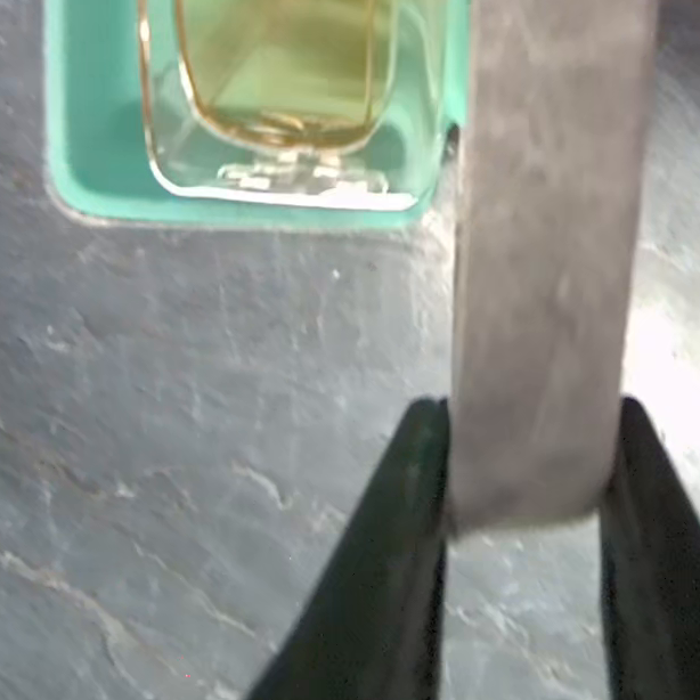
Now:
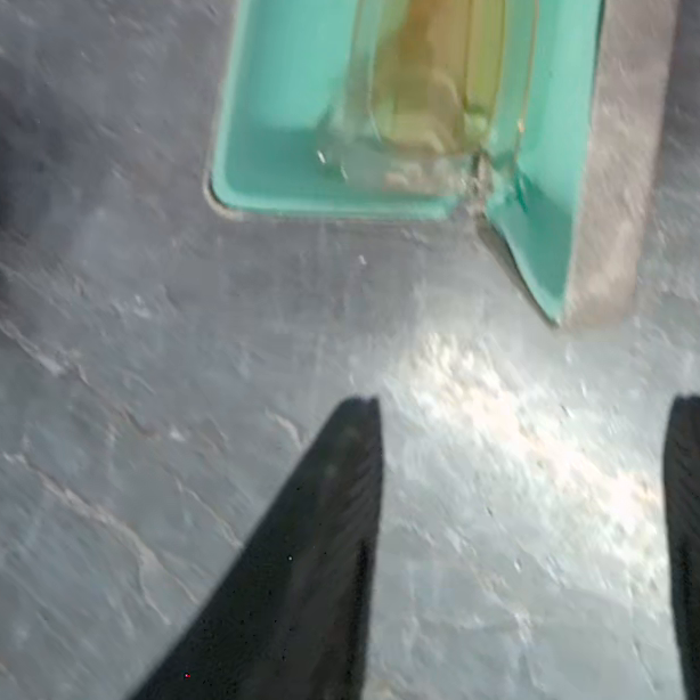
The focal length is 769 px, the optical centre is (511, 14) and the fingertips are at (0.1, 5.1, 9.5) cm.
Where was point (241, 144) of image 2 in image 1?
[91, 130]
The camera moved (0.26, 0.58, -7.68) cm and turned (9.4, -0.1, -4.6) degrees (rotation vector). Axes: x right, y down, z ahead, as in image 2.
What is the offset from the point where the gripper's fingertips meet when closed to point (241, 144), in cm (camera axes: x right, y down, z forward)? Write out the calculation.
Same point in image 1: (91, 130)
Lens distortion: small
Corrected for the turn = (91, 130) rotated by (-9.4, 0.1, 4.6) degrees = (64, 227)
Shift in x = 64 − 241 = -177 px
Pixels from centre = 64 − 511 = -447 px
Depth = (focal length × move right − pixels from centre × move ahead) / shift = (769 × 0.26 − (-447) × (-7.68)) / (-177) = (199.94 − 3432.96) / (-177) = -3233.02 / (-177) = 18.3 cm
Right of the camera ≈ -6.4 cm
Down from the camera ≈ 2.9 cm
Offset = (right, down, depth) − fingertips = (-6.4, 2.9, 18.3) − (0.1, 5.1, 9.5) = (-6.5, -2.2, 8.8) cm
If I closed now, would that point be between the fingertips? no
